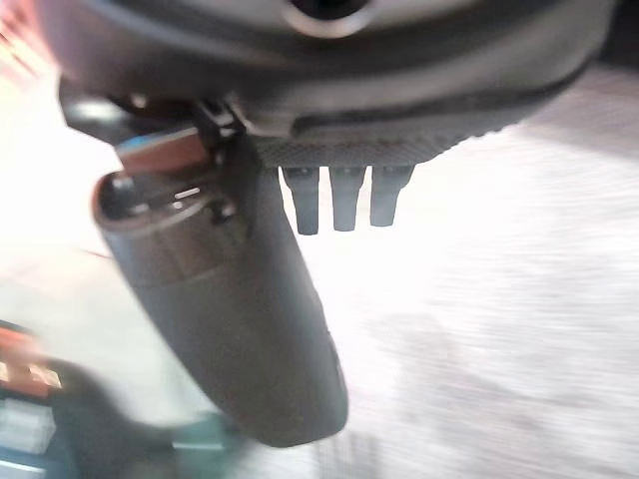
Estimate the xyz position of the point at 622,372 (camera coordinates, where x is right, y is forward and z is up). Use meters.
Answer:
(0.351, 0.341, -0.140)

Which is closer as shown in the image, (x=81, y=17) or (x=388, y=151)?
(x=81, y=17)

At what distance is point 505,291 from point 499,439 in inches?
7.41

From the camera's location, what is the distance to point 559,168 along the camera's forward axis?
48.5 centimetres

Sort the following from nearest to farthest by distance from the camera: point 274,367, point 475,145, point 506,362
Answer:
point 274,367
point 506,362
point 475,145

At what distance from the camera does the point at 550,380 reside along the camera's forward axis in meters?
0.365

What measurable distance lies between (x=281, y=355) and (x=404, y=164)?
5.7cm

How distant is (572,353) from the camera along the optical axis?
0.368m

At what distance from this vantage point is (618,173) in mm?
445

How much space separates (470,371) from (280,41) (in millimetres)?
459

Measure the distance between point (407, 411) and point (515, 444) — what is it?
12.4cm

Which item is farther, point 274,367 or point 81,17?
point 274,367

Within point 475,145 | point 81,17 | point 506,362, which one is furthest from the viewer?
point 475,145

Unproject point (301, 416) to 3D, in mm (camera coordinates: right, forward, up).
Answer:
(-4, 79, -43)

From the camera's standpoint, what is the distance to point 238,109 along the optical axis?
0.168ft

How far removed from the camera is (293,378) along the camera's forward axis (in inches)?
2.86

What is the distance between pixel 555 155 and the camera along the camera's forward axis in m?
0.497

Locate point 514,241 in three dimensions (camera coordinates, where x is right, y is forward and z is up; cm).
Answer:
(30.0, 45.8, 1.3)

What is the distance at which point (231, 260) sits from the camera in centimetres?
5.6

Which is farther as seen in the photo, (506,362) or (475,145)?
(475,145)

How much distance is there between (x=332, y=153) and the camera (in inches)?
2.68

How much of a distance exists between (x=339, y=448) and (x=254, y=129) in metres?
0.478

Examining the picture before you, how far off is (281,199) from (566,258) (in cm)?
50.2
